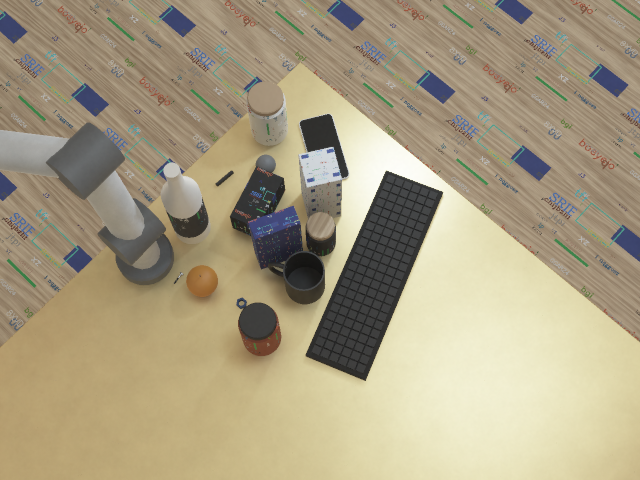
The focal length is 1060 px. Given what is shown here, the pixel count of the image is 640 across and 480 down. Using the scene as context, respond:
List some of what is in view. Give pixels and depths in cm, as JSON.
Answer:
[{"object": "jar", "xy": [320, 234], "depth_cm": 208.6}]

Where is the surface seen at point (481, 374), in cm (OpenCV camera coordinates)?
(32.1, 26.7, 209.9)

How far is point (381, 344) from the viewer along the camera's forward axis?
2.12m

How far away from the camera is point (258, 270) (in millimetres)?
2178

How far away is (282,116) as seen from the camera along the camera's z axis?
217.1 cm

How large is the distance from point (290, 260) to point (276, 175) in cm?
19.1

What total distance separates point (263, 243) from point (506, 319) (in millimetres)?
519

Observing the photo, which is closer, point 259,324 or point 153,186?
point 259,324

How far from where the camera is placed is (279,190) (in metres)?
2.18

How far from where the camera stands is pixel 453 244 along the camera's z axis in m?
2.19

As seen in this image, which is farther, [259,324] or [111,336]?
[111,336]

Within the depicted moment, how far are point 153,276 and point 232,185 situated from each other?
0.864 ft

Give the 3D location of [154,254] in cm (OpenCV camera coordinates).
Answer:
(-33.1, 2.9, 211.4)

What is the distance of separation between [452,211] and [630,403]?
1.721 ft

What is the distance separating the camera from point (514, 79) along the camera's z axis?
3116 millimetres

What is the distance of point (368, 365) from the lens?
209.4 cm

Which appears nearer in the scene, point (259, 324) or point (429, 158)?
point (259, 324)

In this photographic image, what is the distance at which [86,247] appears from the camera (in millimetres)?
2959
